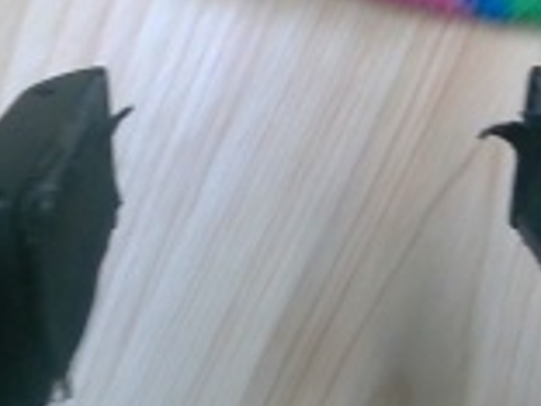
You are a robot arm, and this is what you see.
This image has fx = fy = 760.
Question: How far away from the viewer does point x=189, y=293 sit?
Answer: 14.6 cm

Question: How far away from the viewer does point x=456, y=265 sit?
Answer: 14.1 cm

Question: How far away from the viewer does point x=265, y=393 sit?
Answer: 13.9 cm

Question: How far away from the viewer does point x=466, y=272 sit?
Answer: 14.1 cm

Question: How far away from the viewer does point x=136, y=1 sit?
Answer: 16.8 cm

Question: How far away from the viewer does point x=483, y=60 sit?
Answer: 15.2 cm

